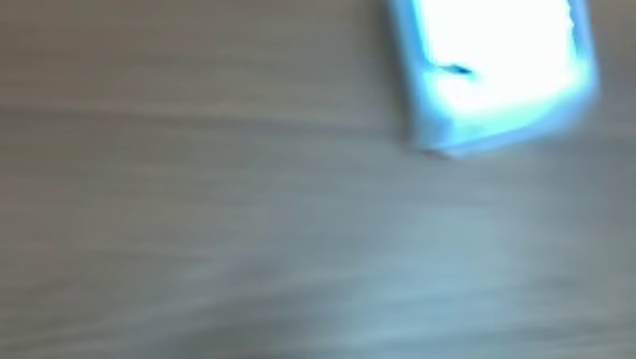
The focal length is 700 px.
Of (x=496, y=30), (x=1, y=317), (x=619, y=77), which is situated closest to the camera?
(x=496, y=30)

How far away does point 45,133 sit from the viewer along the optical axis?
0.435m

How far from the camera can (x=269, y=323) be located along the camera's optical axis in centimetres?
40.5

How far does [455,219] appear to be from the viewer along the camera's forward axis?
0.421 metres

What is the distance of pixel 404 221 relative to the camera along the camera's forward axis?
42.1 centimetres

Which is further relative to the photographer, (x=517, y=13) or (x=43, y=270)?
(x=43, y=270)

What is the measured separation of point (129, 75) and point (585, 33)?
0.971 ft

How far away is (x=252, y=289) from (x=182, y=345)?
51 mm

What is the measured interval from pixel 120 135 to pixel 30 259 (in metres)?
0.090

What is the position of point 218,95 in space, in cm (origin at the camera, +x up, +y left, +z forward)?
(5.3, 6.2, 44.2)

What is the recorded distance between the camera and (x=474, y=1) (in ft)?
1.227

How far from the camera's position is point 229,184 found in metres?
0.427

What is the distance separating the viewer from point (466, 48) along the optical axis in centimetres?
37.5

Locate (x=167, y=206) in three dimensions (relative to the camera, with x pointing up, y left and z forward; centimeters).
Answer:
(-1.6, 9.0, 42.3)

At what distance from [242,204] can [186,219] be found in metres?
0.034

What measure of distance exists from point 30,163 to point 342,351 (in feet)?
0.721

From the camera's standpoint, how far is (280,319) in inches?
15.95

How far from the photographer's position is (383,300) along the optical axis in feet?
1.339

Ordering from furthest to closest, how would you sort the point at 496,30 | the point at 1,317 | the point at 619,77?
the point at 619,77
the point at 1,317
the point at 496,30

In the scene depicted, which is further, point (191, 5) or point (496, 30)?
point (191, 5)

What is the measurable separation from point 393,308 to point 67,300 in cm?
19.0

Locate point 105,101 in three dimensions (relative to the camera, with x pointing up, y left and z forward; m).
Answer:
(0.048, 0.132, 0.441)
